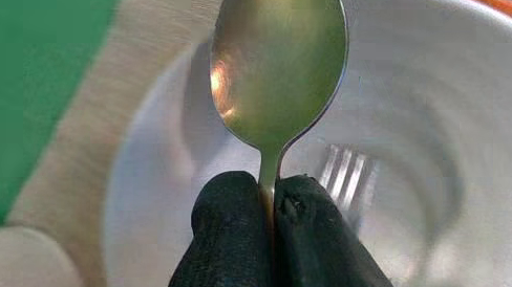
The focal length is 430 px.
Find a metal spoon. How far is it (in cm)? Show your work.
Pixel: (279, 46)
Endpoints: (211, 60), (326, 105)
Size in pixels = sqrt((326 - 211)**2 + (105 - 60)**2) = 123 px
Actual size ~ 3.5 cm
Distance from the camera = focal length * actual size / size in pixels = 430 * 3.5 / 123 = 12.2 cm
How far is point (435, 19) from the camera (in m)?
0.134
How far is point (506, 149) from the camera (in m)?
0.134
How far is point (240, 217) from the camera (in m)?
0.077
